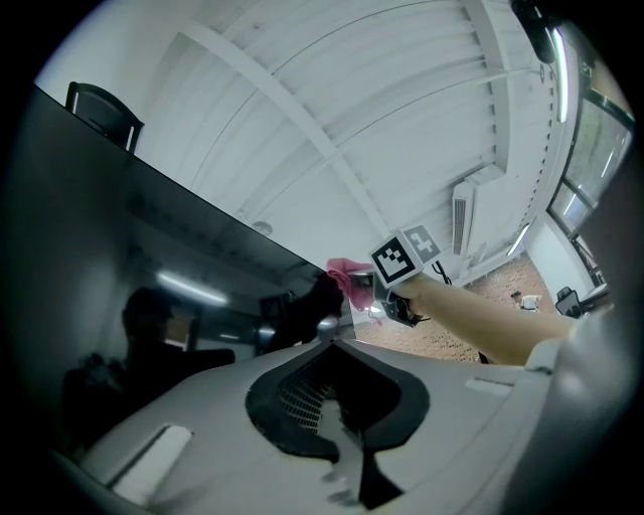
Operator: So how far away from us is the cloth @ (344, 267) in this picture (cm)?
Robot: 33.2cm
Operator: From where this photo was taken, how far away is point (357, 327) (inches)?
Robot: 187.5in
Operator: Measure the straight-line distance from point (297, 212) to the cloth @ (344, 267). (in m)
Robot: 1.431m
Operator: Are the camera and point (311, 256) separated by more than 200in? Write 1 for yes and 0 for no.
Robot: 0
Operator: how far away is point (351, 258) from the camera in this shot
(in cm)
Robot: 242.5cm
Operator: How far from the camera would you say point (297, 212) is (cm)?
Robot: 161.5cm
